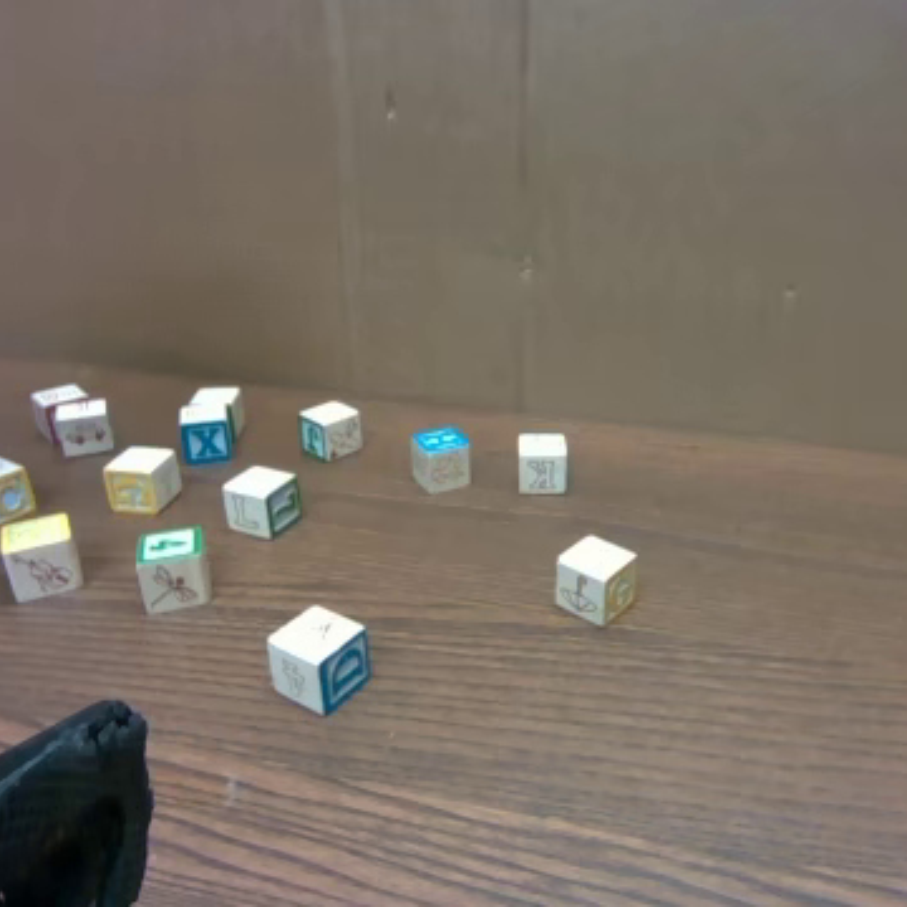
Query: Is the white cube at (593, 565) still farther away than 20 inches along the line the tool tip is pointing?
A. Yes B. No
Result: B.
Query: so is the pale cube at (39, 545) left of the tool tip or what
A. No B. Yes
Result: B.
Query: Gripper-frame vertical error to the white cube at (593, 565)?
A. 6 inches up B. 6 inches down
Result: B.
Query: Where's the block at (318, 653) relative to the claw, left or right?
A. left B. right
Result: A.
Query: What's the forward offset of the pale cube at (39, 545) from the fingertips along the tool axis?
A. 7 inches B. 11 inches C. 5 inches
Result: B.
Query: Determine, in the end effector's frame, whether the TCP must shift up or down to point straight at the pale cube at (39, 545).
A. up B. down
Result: B.
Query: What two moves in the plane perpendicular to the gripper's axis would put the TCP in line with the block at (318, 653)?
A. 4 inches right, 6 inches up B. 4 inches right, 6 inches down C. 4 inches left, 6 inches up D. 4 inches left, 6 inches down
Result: D.
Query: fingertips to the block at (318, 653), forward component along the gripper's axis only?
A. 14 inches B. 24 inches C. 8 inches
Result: C.
